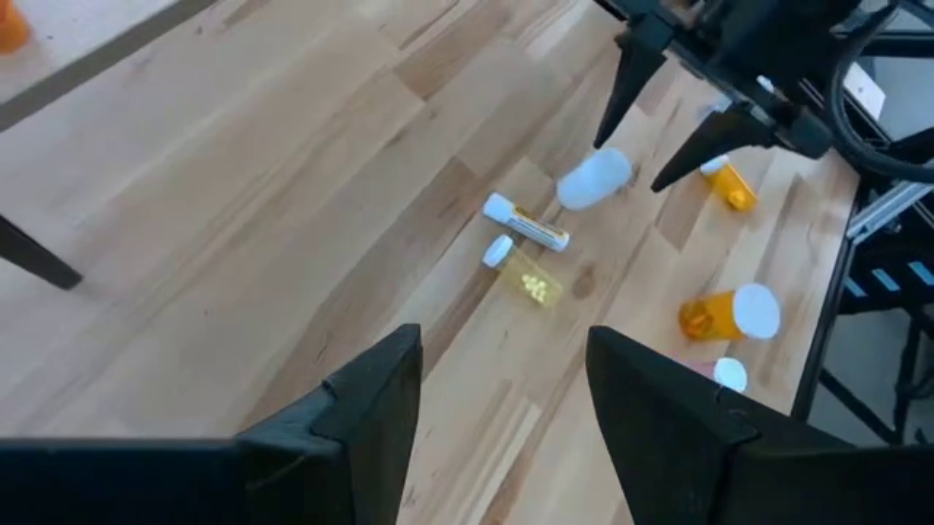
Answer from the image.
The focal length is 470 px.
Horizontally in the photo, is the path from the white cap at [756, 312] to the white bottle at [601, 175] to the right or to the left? left
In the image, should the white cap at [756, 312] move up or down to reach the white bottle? up
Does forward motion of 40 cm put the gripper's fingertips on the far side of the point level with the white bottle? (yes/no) Yes.
